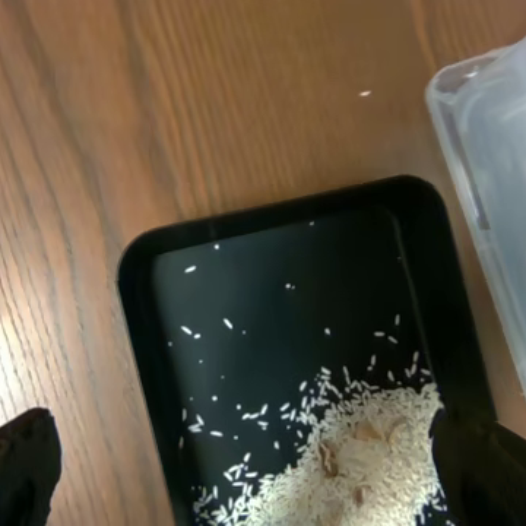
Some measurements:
### Tell me: right or left, which direction moves the gripper toward the black tray at (209,292)?
left

### which way from the jaws is the rice at (358,460) in the image, right or left?
right

### Relative to where the black tray at (209,292) is in the frame, is the rice at (358,460) up or down?
down

